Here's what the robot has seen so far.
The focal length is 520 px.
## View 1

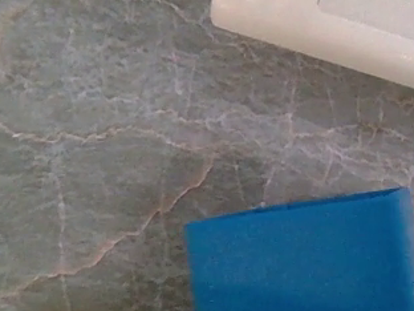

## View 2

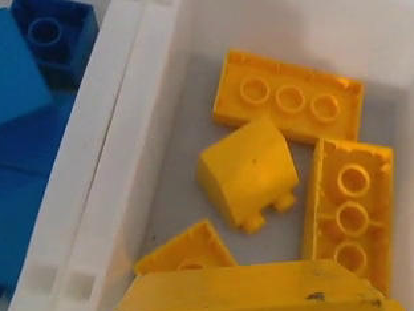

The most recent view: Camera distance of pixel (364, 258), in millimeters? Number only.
197
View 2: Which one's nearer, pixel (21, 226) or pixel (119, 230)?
pixel (119, 230)
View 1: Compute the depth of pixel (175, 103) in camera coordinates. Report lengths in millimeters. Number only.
109
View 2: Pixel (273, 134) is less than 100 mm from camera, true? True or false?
False
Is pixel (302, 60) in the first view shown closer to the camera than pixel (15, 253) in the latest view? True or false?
True
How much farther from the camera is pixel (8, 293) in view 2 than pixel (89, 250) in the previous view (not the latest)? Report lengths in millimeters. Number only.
86
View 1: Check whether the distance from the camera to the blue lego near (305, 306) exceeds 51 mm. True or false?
True
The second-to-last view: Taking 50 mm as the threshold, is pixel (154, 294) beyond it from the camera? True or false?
True
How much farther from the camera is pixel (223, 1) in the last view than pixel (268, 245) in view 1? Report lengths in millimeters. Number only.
117
